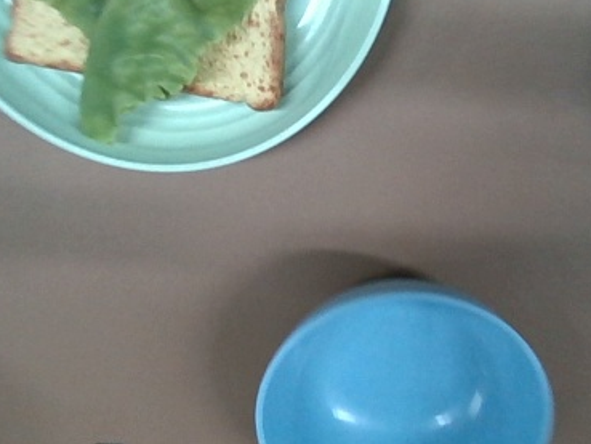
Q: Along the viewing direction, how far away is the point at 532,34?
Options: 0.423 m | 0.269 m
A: 0.269 m
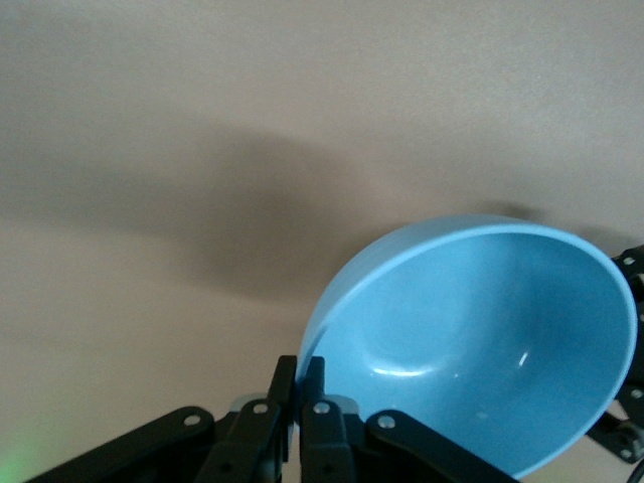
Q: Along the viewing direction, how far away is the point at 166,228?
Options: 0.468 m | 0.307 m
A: 0.307 m
